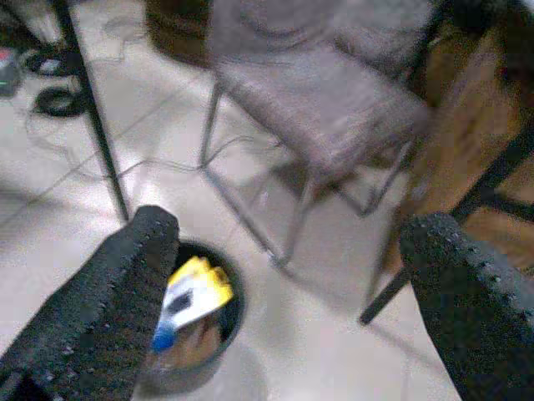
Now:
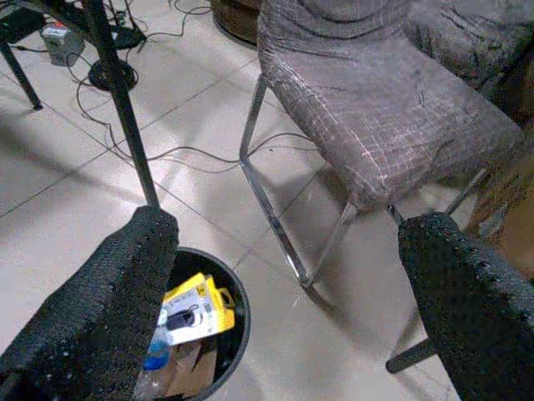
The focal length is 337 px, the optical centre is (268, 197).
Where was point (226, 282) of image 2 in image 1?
[221, 261]
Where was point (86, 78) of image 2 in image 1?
[35, 107]
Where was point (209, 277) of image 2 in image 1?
[204, 259]
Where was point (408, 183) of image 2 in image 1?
[352, 156]
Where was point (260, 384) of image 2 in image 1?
[256, 355]
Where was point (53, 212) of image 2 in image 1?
[25, 238]
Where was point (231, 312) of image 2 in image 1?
[227, 287]
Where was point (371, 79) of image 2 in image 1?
[310, 80]
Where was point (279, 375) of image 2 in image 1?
[270, 344]
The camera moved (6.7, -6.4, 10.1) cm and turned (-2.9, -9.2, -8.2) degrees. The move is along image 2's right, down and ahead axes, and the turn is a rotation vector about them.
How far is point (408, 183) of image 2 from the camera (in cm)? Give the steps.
Same point in image 1: (352, 156)
Lens distortion: small
Without the rotation = (352, 156) rotated by (2.9, 9.2, 8.2) degrees = (420, 153)
Shift in y = 153 - 183 = -30 px
Pixels from centre = 153 - 197 = -44 px
Depth = (focal length · move down - pixels from centre · move ahead) / shift = (337 · (-6.4) - (-44) · 10.1) / (-30) = (-2156.8 - (-444.4)) / (-30) = -1712.4 / (-30) = 57.1 cm
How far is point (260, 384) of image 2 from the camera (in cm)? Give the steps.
Same point in image 1: (256, 355)
Lens distortion: small
Without the rotation = (256, 355) rotated by (2.9, 9.2, 8.2) degrees = (289, 336)
Shift in y = 336 - 384 = -48 px
Pixels from centre = 336 - 197 = 139 px
Depth = (focal length · move down - pixels from centre · move ahead) / shift = (337 · (-6.4) - 139 · 10.1) / (-48) = (-2156.8 - 1403.9) / (-48) = -3560.7 / (-48) = 74.2 cm
